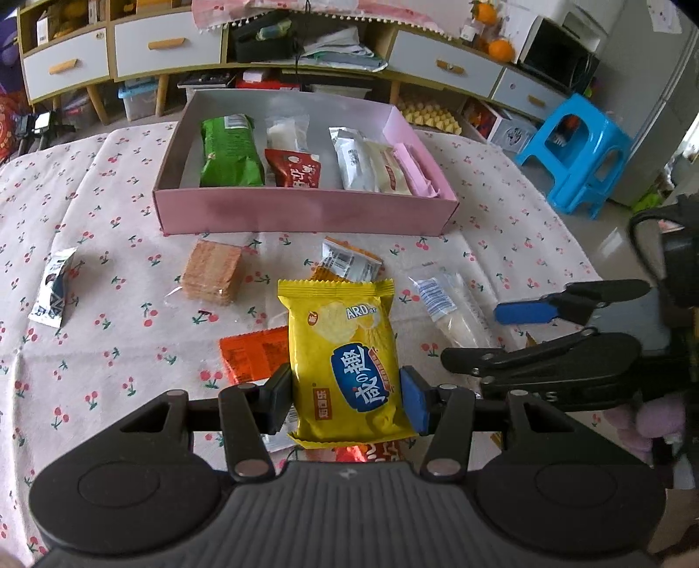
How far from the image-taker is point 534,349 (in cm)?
15.5

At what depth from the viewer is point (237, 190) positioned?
0.685 ft

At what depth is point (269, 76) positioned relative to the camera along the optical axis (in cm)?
88.0

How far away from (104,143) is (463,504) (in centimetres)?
44.7

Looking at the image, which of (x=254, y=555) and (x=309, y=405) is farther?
(x=309, y=405)

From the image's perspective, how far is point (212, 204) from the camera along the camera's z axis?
21.3cm

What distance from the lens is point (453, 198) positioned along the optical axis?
273mm

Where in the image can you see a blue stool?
[577, 153]

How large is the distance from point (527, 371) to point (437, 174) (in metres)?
0.218

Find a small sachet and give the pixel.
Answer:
(53, 289)

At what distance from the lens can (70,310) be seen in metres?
0.173

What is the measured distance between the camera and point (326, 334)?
153 millimetres

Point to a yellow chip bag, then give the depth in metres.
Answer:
[345,350], 0.150 metres

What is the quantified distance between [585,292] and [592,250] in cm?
117.7

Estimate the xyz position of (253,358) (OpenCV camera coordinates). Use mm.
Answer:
(-54, 35, 182)

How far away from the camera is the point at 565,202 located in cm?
104.6

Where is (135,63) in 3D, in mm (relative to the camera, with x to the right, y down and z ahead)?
(-660, -732, 650)

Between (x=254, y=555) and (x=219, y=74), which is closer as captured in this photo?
(x=254, y=555)

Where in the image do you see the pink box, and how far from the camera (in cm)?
[306, 214], 24.4 cm

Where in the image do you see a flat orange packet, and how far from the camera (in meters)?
(254, 354), 0.184 meters

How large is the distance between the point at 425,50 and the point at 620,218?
57.10 inches

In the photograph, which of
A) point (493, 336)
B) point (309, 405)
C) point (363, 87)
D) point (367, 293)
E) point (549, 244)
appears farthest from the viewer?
point (363, 87)
